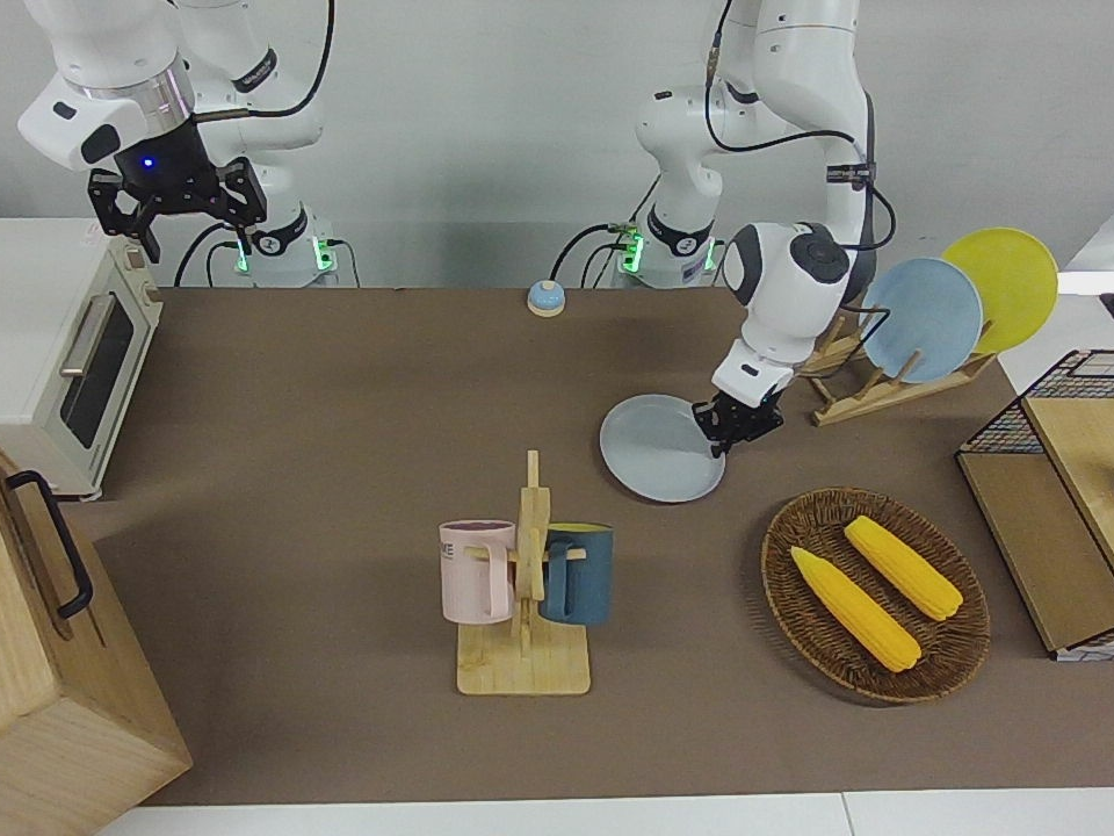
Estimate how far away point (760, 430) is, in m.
1.005
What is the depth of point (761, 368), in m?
0.869
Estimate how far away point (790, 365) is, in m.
0.862
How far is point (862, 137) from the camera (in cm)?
84.3
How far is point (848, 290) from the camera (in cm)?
88.7
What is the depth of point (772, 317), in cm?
82.9
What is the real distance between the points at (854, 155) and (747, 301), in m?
0.210
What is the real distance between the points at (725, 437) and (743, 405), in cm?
9.1
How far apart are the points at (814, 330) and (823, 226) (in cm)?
15.8
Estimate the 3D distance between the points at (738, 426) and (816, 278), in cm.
27.9
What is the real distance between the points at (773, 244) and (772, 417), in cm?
26.4
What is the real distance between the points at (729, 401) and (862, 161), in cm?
32.6
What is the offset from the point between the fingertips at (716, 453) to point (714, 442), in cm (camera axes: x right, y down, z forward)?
-1.1, -1.6, -2.5
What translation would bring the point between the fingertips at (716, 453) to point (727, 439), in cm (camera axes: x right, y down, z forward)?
0.1, -2.2, -4.3
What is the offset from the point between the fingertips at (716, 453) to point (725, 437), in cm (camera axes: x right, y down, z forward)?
-0.2, -2.5, -4.6
